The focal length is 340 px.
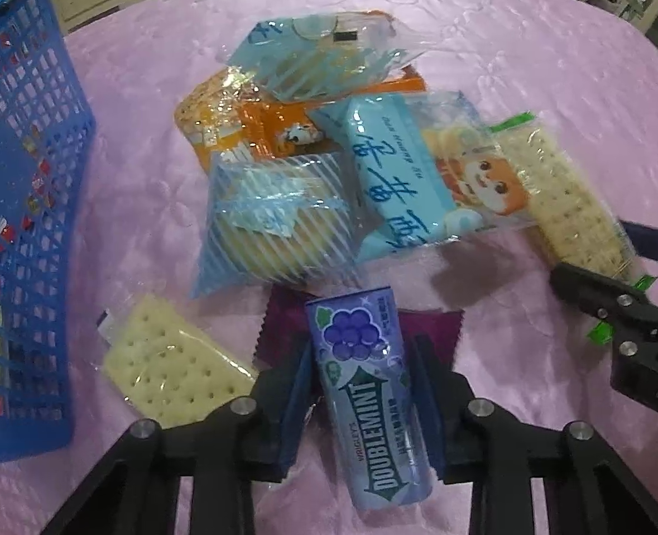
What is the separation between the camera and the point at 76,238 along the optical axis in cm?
14.8

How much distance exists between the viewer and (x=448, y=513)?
105 mm

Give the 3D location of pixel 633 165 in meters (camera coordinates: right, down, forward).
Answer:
(0.223, -0.074, 0.169)

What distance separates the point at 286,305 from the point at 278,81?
94 millimetres

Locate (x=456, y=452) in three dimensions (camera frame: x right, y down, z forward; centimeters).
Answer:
(2.7, 4.1, 6.4)

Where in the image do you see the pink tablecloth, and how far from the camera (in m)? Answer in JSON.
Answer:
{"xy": [523, 46], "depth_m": 0.213}

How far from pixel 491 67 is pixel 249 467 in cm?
26.6

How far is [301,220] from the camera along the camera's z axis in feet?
0.418

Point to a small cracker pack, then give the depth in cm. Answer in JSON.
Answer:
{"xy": [171, 369], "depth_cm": 11.1}

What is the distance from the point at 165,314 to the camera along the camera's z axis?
12.2 cm

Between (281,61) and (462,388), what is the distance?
0.138 metres

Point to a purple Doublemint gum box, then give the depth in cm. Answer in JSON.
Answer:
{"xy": [369, 392], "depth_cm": 9.7}

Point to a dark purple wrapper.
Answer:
[439, 333]

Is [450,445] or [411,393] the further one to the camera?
[411,393]

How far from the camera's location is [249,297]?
13.7 cm

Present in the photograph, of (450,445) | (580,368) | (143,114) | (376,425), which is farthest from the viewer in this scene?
(143,114)

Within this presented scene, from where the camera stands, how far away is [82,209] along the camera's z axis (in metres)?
0.154

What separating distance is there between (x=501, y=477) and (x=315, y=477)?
8.1cm

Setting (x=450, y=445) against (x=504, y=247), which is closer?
(x=450, y=445)

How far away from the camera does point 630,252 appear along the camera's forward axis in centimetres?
12.4

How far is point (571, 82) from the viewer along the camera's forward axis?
0.198 metres
